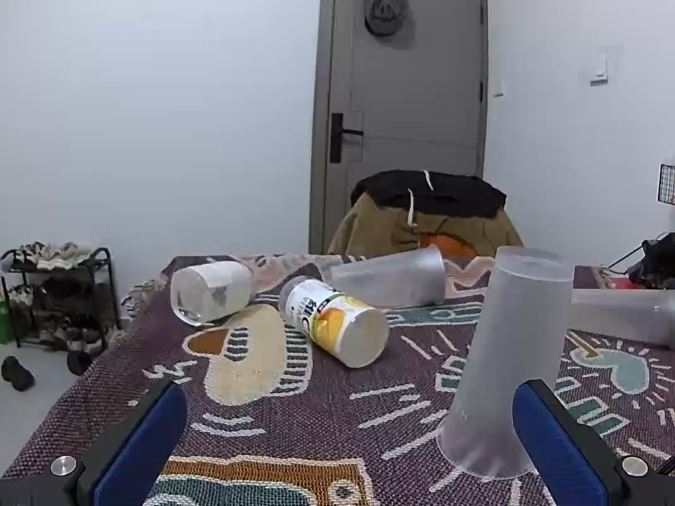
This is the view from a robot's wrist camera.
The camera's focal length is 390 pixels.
Which direction would be a mistaken instruction for sliding from the frosted cup over to the white-labelled jar in this image, left or right?
right
Suppose you stand behind the camera facing the same way. Which shoulder, right or left, is the frosted cup closer to?
right
A laser rangefinder at the camera fires one pulse that strikes both the frosted cup and the white-labelled jar. Does the reflection off the frosted cup come back later?
no
